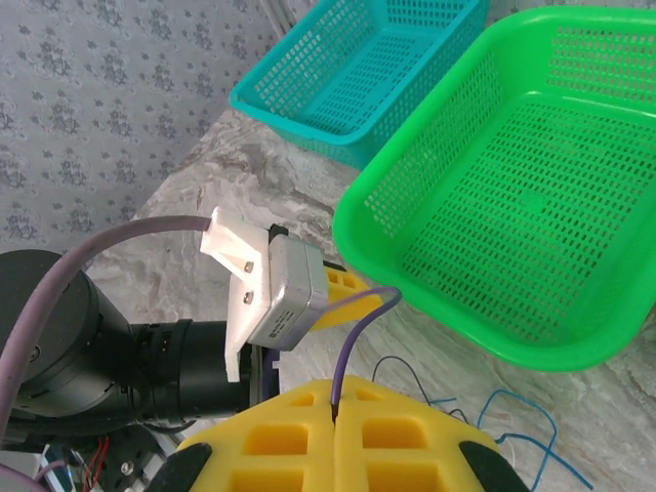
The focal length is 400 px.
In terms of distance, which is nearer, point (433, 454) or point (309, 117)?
point (433, 454)

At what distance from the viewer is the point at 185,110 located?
77.8 centimetres

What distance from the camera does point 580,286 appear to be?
0.373 m

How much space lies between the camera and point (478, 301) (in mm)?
400

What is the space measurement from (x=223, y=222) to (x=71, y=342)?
0.078 m

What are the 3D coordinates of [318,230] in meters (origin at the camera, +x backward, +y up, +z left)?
(-0.529, 0.022, 0.015)

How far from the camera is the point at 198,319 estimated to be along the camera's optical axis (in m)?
0.526

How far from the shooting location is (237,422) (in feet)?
0.234

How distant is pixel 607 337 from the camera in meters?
0.262

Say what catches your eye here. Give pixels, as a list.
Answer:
- purple cable (354,332)

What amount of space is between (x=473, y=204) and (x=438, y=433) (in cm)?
42.5

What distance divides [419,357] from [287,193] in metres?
0.307

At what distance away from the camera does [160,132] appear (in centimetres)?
75.5

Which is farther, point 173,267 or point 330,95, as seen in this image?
point 330,95

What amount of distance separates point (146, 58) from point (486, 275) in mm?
662

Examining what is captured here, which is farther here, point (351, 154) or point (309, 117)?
point (309, 117)

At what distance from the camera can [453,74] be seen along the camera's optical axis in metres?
0.441

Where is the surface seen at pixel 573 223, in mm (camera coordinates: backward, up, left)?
(-403, 23, -248)
